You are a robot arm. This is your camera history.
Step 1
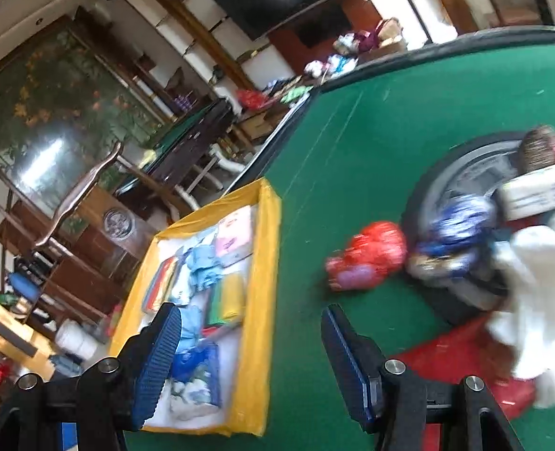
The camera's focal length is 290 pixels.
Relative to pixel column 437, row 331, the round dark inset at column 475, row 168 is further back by 62 millimetres.
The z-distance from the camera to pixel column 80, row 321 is 2531 millimetres.
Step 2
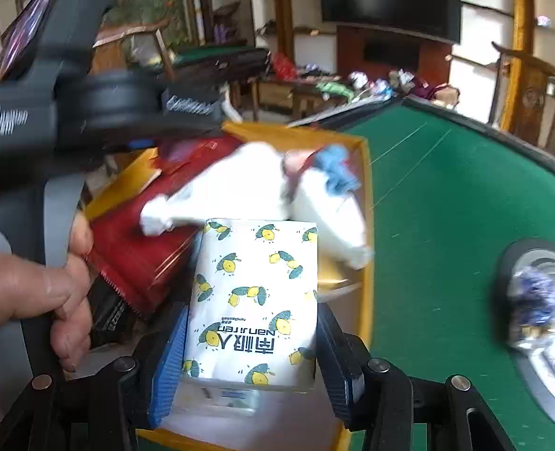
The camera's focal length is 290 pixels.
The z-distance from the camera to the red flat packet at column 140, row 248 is 155 millimetres.
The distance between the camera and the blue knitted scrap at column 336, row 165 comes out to 195 millimetres.
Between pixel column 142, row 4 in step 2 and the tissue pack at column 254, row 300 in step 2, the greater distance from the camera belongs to pixel column 142, row 4 in step 2.
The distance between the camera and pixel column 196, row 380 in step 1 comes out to 221 millimetres.
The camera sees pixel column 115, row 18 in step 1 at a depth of 2530 millimetres.
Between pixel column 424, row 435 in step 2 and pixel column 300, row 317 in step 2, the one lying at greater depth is pixel column 424, row 435 in step 2.
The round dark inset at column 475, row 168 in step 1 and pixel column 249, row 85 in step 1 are 2996 millimetres apart.
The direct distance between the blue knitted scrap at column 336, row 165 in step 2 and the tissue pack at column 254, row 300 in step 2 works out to 124 millimetres.
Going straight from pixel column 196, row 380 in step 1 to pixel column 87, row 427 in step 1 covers 204 millimetres.
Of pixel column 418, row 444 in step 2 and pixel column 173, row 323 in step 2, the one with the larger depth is pixel column 418, row 444 in step 2.
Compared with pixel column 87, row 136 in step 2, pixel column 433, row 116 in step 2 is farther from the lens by 449 millimetres.
